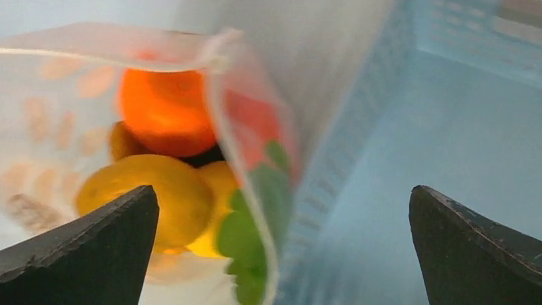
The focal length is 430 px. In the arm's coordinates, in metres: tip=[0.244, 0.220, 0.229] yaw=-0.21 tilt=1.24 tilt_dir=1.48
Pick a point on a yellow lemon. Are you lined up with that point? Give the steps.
Yellow lemon: pixel (217, 174)
Where the gripper would land if lowered vertically: (376, 250)
Offset right in the picture ≈ -0.086 m
Offset up in the picture ≈ 0.044 m
Picture right, in the arm's axes = (cos(yaw), sin(yaw)) = (cos(-0.21), sin(-0.21)) = (0.978, -0.208)
Picture up, in the arm's axes = (-sin(yaw), cos(yaw)) = (0.208, 0.978)
Move = offset right * picture right + offset up * picture up = -0.086 * (0.978, -0.208) + 0.044 * (0.208, 0.978) = (-0.075, 0.061) m
Target = tip + move = (0.244, 0.220) + (-0.075, 0.061) = (0.169, 0.281) m
Length of the move = sqrt((-0.075)^2 + 0.061^2) = 0.097 m
Lined up (within 0.02 m)? 0.097 >= 0.02, so no
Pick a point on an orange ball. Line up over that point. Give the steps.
Orange ball: pixel (161, 95)
Where the gripper would land if lowered vertically: (376, 250)
Offset right in the picture ≈ -0.114 m
Offset up in the picture ≈ 0.092 m
Picture right, in the arm's axes = (cos(yaw), sin(yaw)) = (cos(-0.21), sin(-0.21)) = (0.978, -0.208)
Picture up, in the arm's axes = (-sin(yaw), cos(yaw)) = (0.208, 0.978)
Move = offset right * picture right + offset up * picture up = -0.114 * (0.978, -0.208) + 0.092 * (0.208, 0.978) = (-0.092, 0.114) m
Target = tip + move = (0.244, 0.220) + (-0.092, 0.114) = (0.152, 0.334) m
Length of the move = sqrt((-0.092)^2 + 0.114^2) = 0.146 m
Lined up before the move (within 0.02 m)? 0.146 >= 0.02, so no
